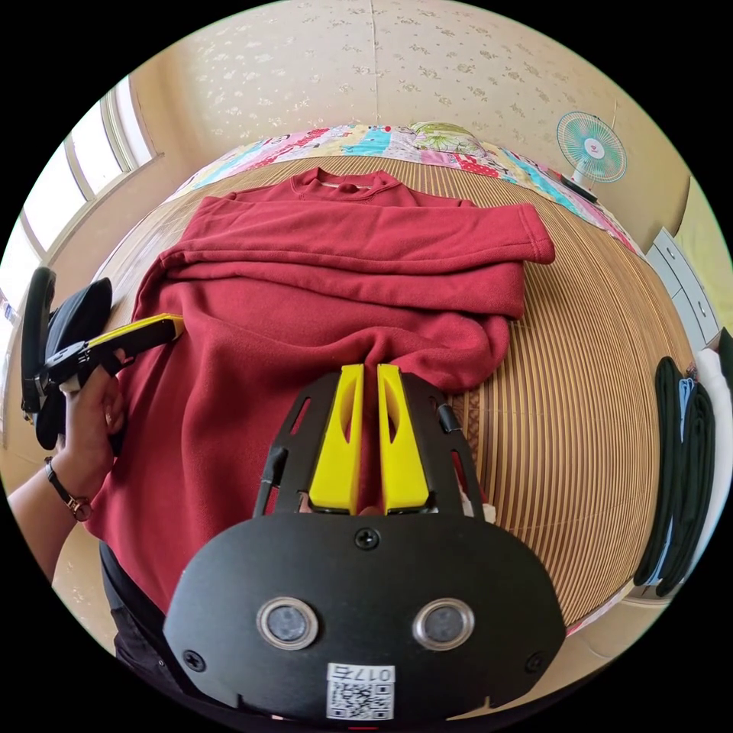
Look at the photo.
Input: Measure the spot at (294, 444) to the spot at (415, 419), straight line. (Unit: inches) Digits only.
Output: 1.9
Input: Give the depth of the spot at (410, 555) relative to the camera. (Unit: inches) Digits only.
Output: 1.6
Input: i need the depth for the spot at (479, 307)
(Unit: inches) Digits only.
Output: 6.0
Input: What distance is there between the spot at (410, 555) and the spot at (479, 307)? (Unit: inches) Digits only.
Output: 6.6
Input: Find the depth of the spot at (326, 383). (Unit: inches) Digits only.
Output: 4.1
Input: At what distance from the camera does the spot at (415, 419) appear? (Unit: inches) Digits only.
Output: 3.4
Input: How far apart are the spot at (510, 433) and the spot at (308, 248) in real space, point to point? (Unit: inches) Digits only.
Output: 9.3
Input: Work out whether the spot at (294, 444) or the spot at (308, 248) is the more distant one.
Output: spot at (308, 248)
